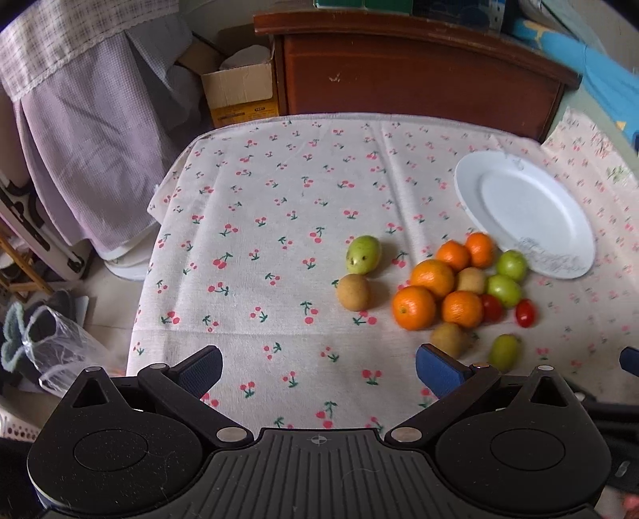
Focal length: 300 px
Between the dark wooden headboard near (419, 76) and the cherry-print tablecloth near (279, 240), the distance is 0.294 metres.
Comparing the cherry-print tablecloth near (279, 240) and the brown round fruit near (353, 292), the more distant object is the cherry-print tablecloth.
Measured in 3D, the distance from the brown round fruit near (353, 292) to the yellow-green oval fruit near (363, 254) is 0.034 metres.
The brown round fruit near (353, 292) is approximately 0.025 metres in width.
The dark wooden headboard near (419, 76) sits 0.316 metres from the camera.
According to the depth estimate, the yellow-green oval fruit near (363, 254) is 0.227 metres from the camera.
